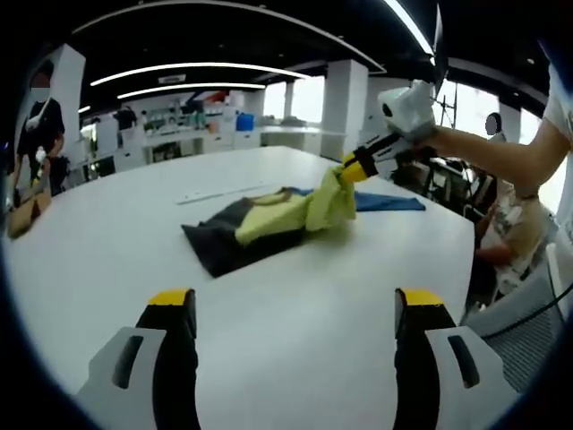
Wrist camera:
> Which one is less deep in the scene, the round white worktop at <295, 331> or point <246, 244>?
the round white worktop at <295, 331>
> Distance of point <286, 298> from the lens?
roughly 0.223 m
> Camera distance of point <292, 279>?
roughly 0.253 m
